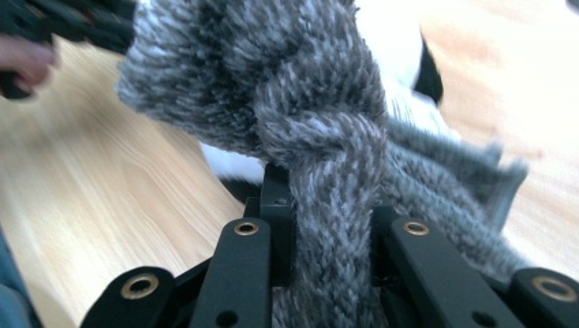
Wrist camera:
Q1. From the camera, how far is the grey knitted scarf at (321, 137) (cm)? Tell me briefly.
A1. The depth is 7.5 centimeters.

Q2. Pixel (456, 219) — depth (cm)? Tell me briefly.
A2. 11.9 centimeters.

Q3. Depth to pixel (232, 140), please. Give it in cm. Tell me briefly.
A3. I'd say 9.7 centimeters.

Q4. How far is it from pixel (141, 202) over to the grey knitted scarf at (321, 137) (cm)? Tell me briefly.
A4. Just about 23.7 centimeters.

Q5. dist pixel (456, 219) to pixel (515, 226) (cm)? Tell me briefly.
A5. Around 11.2 centimeters, point to point.

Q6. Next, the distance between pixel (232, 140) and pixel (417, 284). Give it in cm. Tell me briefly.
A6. Best guess: 6.7 centimeters.

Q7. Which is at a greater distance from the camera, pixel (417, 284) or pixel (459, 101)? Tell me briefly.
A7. That's pixel (459, 101).

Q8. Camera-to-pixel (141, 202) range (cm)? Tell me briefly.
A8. That's 26.3 centimeters.

